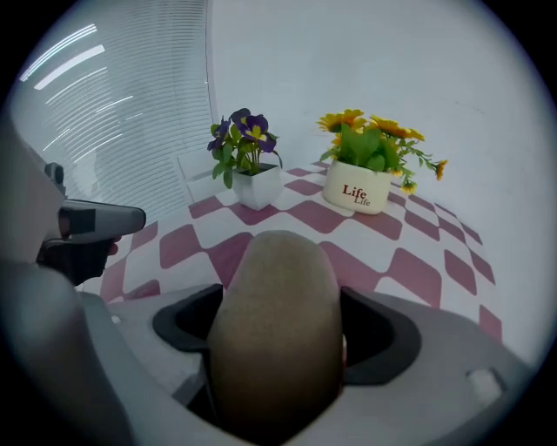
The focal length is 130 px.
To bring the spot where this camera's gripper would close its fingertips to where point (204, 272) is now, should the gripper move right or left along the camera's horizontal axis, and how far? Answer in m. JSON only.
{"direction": "left", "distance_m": 0.080}

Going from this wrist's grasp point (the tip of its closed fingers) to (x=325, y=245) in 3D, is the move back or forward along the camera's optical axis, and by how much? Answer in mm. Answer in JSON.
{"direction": "forward", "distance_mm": 55}

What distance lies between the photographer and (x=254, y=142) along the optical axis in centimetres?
15.7

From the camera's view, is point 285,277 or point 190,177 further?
point 190,177

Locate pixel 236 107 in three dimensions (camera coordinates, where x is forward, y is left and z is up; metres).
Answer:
(0.511, 0.215, 0.566)

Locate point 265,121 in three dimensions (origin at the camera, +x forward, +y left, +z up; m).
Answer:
(0.145, 0.019, 0.130)

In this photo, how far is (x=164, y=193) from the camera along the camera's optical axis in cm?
49.9

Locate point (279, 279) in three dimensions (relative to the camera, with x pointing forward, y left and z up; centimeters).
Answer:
(6.8, 0.0, -3.1)

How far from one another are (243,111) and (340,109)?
0.404 m

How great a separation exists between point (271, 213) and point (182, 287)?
16.3 cm

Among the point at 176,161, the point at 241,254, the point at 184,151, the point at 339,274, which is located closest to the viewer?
the point at 339,274

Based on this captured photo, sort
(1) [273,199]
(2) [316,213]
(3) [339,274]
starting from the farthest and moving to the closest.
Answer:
(1) [273,199], (2) [316,213], (3) [339,274]

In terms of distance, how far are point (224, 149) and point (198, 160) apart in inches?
19.68

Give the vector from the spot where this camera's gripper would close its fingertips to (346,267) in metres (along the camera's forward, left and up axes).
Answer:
(0.027, -0.082, 0.002)

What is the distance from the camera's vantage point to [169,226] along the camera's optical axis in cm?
20.2

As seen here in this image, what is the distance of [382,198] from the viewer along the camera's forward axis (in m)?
0.186

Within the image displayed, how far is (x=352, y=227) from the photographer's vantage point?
18.5 cm

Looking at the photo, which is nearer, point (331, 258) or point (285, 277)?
point (285, 277)

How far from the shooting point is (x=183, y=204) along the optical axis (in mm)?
581

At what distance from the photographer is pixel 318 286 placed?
0.226ft

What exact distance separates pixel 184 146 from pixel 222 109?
0.816 feet

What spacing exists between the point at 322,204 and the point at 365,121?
0.177 meters

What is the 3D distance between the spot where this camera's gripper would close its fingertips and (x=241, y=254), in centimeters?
6.3

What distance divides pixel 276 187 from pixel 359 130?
19.9 centimetres

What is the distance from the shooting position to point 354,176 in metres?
0.187

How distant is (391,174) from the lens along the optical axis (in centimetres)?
16.9
